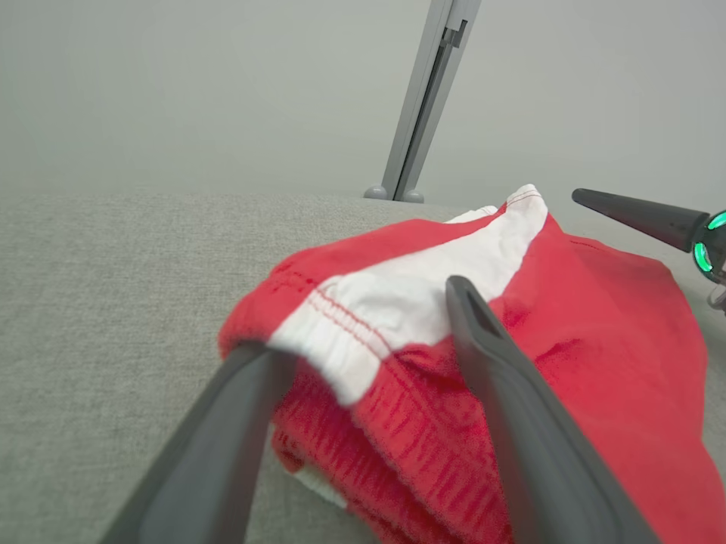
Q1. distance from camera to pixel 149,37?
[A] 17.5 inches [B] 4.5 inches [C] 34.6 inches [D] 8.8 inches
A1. A

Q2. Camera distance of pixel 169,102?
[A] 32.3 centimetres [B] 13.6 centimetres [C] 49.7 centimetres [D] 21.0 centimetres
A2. C

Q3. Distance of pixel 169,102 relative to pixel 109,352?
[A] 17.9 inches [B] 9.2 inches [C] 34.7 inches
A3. A

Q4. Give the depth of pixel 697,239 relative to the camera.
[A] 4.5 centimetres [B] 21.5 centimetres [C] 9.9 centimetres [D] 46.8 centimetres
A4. B

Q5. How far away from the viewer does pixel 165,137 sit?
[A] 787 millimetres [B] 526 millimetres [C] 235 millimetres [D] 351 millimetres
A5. B

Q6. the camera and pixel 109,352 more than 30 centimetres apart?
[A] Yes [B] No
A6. B

